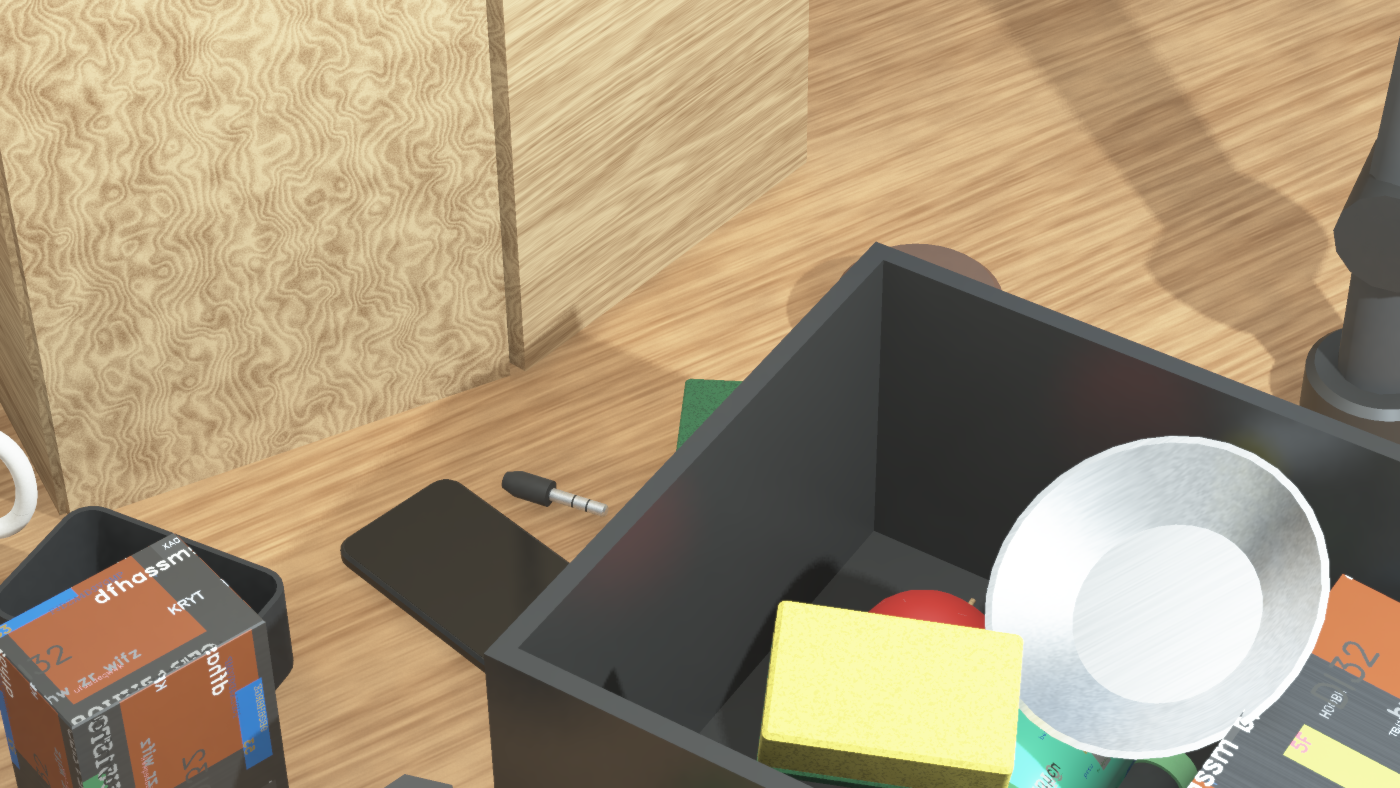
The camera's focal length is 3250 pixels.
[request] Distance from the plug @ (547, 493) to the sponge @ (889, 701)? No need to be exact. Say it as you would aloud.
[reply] thirty-four centimetres
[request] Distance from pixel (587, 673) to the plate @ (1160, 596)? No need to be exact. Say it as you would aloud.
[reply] twenty-four centimetres
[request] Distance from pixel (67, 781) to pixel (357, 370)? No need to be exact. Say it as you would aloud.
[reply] thirty-five centimetres
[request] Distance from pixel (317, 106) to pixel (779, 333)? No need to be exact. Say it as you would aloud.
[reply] thirty centimetres
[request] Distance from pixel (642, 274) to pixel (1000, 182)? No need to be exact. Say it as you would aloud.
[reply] twenty-one centimetres
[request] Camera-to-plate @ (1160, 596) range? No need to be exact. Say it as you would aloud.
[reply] one hundred thirty-two centimetres
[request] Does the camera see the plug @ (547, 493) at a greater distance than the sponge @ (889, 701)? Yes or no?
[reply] yes
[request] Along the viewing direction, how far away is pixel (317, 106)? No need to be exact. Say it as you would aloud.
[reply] one hundred forty-eight centimetres
